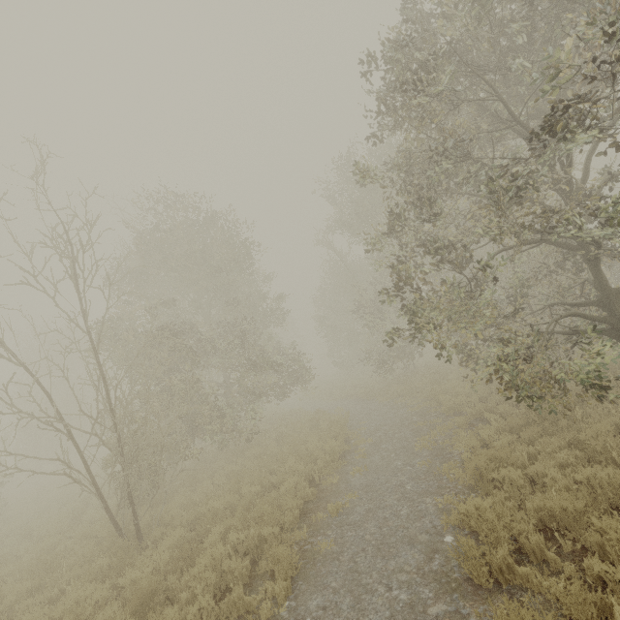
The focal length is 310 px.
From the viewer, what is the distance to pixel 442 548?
527cm

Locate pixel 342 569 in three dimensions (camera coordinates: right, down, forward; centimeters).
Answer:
(57, 459, 549)

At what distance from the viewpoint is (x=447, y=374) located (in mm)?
17891

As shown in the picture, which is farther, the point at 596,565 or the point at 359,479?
the point at 359,479

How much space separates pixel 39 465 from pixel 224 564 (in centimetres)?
3273

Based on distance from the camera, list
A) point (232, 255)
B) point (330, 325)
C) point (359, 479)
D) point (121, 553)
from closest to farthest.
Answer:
point (121, 553)
point (359, 479)
point (232, 255)
point (330, 325)

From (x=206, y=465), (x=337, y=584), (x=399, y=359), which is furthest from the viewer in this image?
(x=399, y=359)

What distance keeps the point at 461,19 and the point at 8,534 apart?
73.0 feet

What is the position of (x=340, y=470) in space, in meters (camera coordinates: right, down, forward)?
(0.97, 5.10, 9.87)

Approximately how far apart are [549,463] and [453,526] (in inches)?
95.0

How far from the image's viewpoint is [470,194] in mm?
8945

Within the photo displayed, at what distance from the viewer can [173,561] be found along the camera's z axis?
653 centimetres

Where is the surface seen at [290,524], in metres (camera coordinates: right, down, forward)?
(-0.47, 5.08, 7.34)

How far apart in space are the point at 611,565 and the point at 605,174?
875 centimetres

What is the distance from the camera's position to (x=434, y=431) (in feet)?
35.4

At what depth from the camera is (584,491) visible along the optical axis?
493 cm

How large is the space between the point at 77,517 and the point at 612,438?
17.0 m

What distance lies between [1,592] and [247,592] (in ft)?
22.8

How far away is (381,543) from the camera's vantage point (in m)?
5.85

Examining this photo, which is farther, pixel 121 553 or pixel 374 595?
pixel 121 553

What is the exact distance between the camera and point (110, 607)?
574 centimetres

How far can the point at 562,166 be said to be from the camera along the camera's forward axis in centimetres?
735

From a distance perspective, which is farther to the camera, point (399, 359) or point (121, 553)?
point (399, 359)
